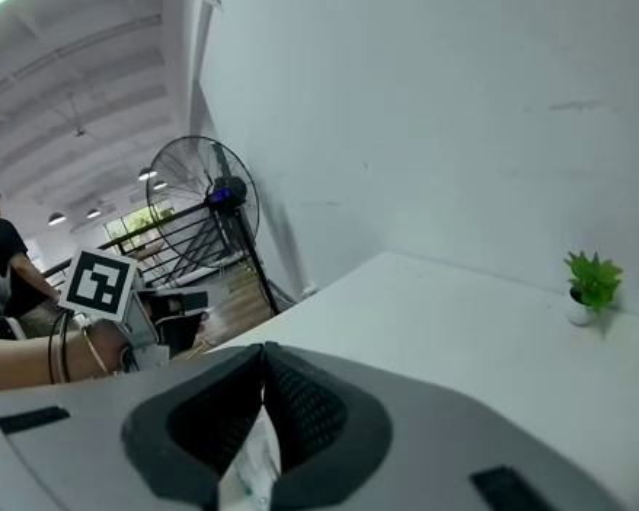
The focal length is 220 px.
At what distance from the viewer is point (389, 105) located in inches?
16.90

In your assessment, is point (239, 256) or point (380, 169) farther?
point (239, 256)

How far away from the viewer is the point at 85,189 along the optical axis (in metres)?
2.83

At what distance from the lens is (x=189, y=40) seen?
94.4 centimetres

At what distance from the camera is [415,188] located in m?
0.49

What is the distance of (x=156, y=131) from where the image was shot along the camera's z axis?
10.751 feet

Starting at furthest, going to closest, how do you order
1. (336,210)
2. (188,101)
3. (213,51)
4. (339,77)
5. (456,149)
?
1. (188,101)
2. (213,51)
3. (336,210)
4. (339,77)
5. (456,149)

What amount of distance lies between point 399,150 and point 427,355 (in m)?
0.41

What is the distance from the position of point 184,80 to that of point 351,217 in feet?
7.46

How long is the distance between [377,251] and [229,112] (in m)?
1.27

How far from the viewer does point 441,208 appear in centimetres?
46.0

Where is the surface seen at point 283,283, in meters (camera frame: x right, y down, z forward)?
(-0.290, 0.229, 1.775)

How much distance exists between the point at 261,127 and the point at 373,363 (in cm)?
105.2

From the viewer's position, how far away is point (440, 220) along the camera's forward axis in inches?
18.70

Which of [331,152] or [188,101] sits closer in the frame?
[331,152]

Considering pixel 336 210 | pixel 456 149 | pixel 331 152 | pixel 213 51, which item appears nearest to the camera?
pixel 456 149

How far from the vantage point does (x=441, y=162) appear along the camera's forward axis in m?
0.41

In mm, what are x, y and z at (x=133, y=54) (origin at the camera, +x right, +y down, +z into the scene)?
(-2289, -2667, 1527)

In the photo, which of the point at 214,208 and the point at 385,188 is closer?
the point at 385,188

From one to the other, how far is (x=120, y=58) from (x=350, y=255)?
3731mm

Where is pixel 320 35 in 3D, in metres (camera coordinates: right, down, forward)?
(0.037, -0.574, 0.432)

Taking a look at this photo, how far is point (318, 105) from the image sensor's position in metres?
0.59

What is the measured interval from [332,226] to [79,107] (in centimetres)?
442.3
